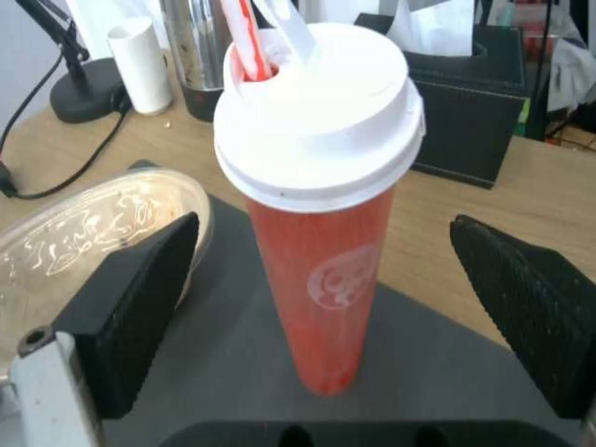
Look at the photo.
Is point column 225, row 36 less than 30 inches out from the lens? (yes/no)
yes
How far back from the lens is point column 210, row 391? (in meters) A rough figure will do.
0.25
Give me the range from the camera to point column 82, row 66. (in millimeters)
585
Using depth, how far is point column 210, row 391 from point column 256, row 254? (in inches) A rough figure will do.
4
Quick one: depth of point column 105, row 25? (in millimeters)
770
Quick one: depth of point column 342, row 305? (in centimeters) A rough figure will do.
16
